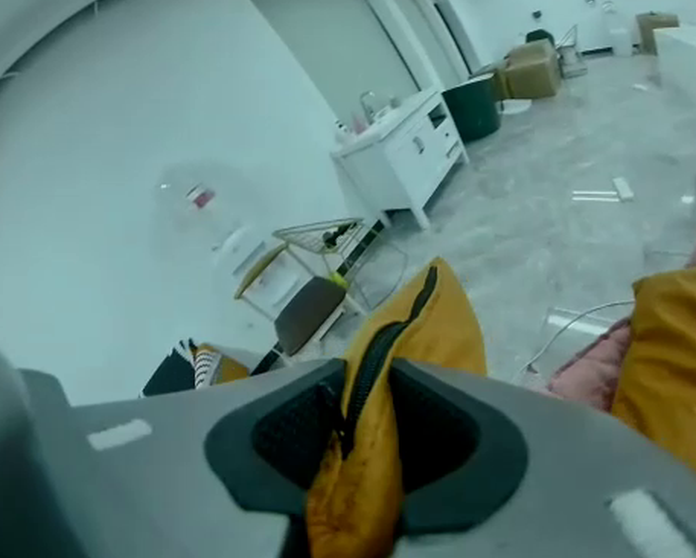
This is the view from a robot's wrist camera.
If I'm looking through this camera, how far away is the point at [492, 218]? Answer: 4.3 feet
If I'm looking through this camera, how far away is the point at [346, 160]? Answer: 5.2 feet
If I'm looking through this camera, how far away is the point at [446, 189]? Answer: 6.0 feet
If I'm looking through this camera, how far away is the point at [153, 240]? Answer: 3.6 feet
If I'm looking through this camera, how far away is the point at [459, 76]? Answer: 8.2 feet
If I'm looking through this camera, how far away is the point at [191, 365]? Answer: 4.3 feet
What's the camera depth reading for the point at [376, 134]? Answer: 4.0 feet
